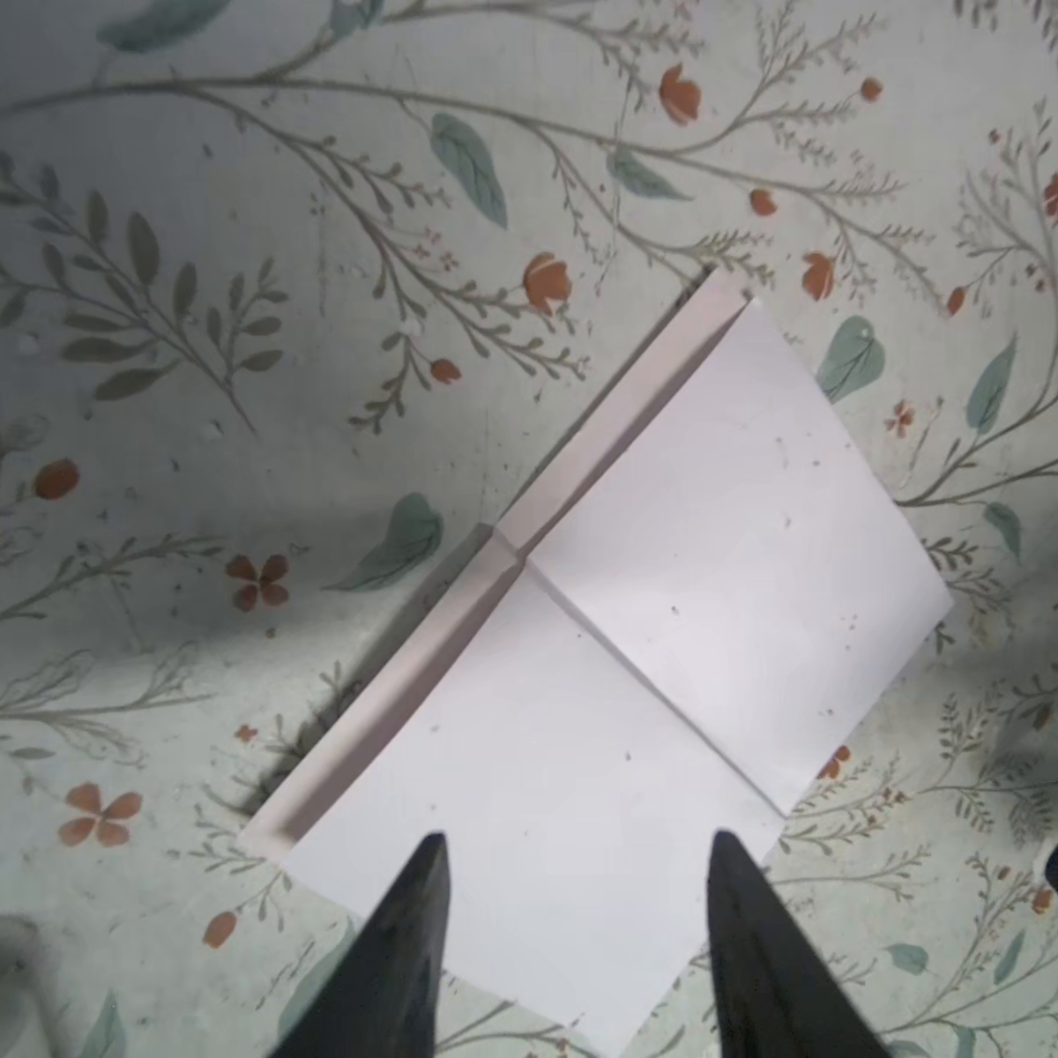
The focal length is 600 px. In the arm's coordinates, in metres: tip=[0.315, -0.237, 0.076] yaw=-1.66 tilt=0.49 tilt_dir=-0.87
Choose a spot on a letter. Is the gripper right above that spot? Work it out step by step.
Letter: pixel (644, 642)
Going straight down, the gripper lands at: (488, 719)
Offset right in the image ≈ 0.043 m
Offset up in the image ≈ 0.014 m
Image right, in the arm's axes = (cos(yaw), sin(yaw)) = (cos(-1.66), sin(-1.66)) = (-0.089, -0.996)
Image up, in the arm's axes = (-sin(yaw), cos(yaw)) = (0.996, -0.089)
Move = offset right · image right + offset up · image up = 0.043 · (-0.089, -0.996) + 0.014 · (0.996, -0.089) = (0.010, -0.044) m
Target = tip + move = (0.315, -0.237) + (0.010, -0.044) = (0.325, -0.281) m
Distance to move = √(0.010² + (-0.044)²) = 0.045 m
Lined up (within 0.02 m)? 0.045 ≥ 0.02, so no
